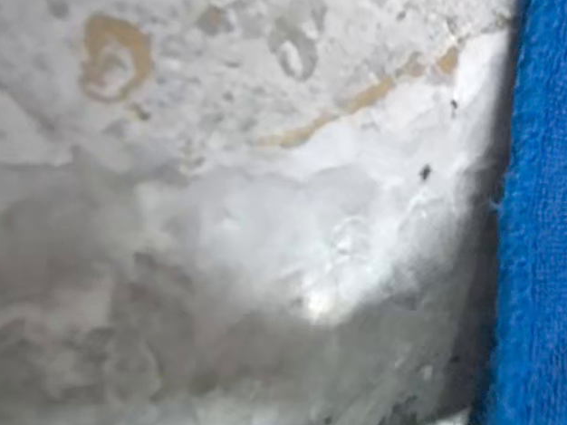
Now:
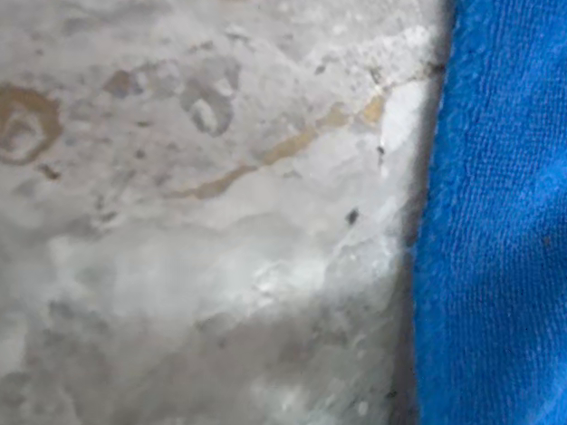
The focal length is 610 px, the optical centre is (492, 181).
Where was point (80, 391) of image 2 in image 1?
[162, 348]
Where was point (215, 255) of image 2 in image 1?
[296, 207]
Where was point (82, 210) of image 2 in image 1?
[171, 155]
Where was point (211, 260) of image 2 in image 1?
[292, 213]
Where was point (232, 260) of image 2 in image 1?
[312, 214]
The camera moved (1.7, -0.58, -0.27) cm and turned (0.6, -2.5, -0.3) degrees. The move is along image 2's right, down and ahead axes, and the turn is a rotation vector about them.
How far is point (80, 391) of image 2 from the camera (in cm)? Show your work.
Match in image 1: (162, 348)
Lens distortion: small, but non-square pixels can throw off triangulation
Depth by eye ≈ 8.2 cm
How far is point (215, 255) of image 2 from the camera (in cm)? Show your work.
Match in image 1: (296, 207)
Lens distortion: small
With the camera's turn undone = (296, 207) rotated by (-0.6, 2.5, 0.3) degrees = (325, 212)
Parallax in x = 325 - 215 = 110 px
Pixels from centre = 325 - 492 = -167 px
Depth = (focal length * move right - pixels from centre * move ahead) / parallax = (610 * 1.7 - (-167) * (-0.27)) / 110 = (1037 - 45.09) / 110 = 991.91 / 110 = 9.0 cm
